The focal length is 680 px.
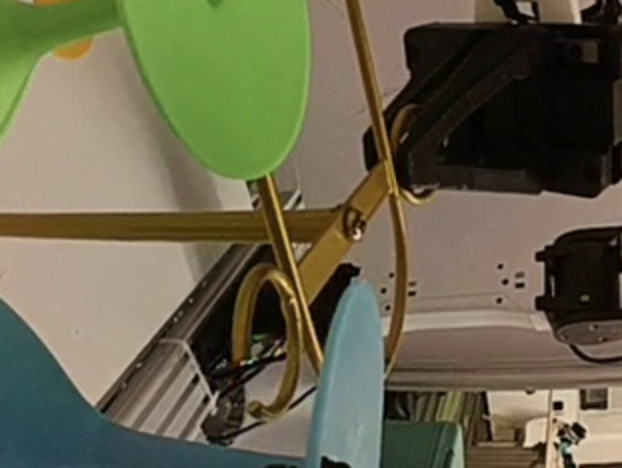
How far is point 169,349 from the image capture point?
0.650m

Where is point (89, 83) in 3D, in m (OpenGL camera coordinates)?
(-0.194, 0.128, -0.561)

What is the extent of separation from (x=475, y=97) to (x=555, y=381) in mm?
743

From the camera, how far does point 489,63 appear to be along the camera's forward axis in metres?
0.242

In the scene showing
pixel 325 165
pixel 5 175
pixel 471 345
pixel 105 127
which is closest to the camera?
pixel 5 175

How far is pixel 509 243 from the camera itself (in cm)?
83.9

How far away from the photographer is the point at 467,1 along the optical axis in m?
0.685

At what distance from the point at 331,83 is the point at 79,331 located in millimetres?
412

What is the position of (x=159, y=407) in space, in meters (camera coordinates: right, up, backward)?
(-0.142, -0.165, -0.622)

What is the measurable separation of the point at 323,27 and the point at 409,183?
0.552 metres

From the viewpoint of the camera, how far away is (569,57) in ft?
0.818

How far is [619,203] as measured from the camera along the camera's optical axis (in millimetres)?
758

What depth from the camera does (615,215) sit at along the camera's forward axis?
2.516ft

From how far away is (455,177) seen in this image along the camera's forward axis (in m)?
0.250

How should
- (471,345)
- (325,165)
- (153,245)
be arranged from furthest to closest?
(471,345)
(325,165)
(153,245)

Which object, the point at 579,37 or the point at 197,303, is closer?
the point at 579,37

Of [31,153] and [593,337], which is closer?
[31,153]

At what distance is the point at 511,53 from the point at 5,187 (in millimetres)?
386

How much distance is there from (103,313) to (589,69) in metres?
0.455

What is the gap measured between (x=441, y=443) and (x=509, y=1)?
0.855m

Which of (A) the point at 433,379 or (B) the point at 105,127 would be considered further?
(A) the point at 433,379

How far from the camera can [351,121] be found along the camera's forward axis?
2.628ft

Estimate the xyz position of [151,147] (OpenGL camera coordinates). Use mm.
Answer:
(-156, 83, -647)
